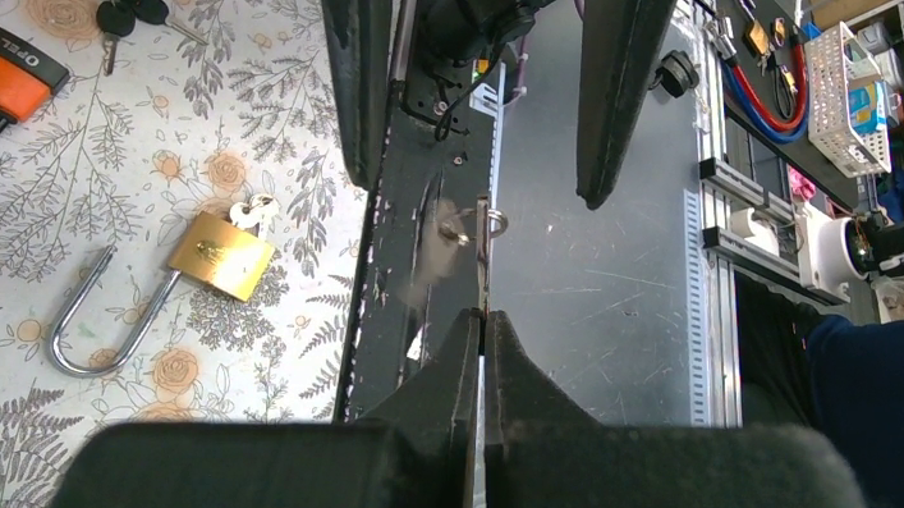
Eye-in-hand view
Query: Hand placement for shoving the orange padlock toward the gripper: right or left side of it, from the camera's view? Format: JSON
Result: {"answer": "left"}
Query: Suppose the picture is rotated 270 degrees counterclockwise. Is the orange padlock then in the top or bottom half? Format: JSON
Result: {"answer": "top"}
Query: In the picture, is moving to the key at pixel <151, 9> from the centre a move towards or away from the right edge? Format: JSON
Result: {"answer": "away from"}
